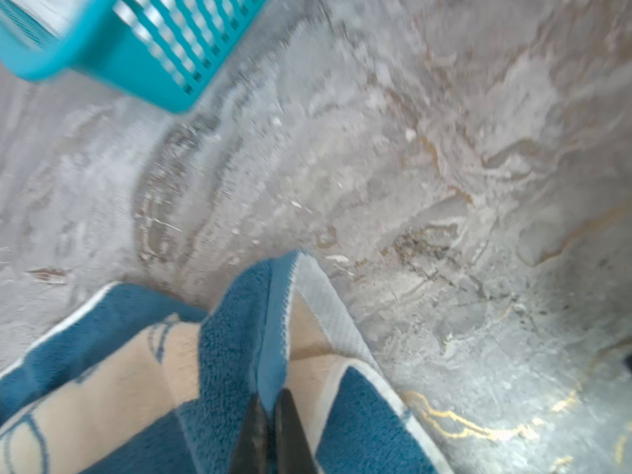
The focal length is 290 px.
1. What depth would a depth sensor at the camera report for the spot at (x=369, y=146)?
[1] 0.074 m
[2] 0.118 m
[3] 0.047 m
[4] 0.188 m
[4] 0.188 m
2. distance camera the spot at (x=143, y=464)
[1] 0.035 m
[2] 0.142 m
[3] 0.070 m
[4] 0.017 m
[2] 0.142 m
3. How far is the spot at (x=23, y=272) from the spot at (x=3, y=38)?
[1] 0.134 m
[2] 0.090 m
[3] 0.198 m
[3] 0.198 m
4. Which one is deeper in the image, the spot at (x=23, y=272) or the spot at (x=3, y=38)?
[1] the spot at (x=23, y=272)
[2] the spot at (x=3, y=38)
[1] the spot at (x=23, y=272)
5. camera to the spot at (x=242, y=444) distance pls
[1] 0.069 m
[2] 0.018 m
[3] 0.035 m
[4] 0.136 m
[1] 0.069 m
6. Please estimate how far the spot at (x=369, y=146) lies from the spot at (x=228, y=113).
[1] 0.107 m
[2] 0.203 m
[1] 0.107 m
